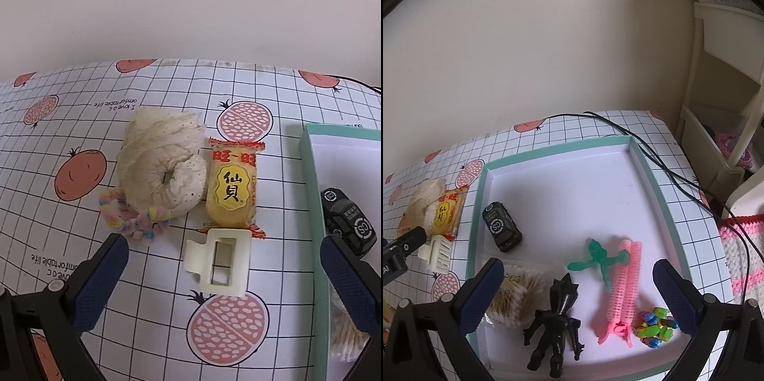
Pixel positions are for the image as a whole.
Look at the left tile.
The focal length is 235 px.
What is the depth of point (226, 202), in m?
0.18
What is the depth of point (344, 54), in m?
0.32
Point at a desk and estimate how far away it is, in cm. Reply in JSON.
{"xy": [33, 213], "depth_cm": 19.7}
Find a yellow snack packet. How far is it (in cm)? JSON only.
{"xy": [232, 192], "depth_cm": 18.8}
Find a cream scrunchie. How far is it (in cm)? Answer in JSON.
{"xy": [163, 167], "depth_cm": 20.8}
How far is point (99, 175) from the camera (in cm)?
22.5
